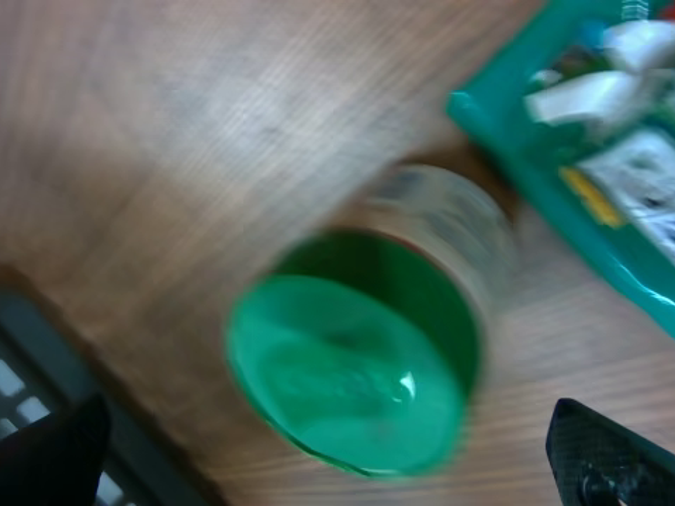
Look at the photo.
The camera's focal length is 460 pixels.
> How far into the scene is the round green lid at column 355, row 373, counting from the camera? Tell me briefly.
The camera is 11cm from the round green lid at column 355, row 373.
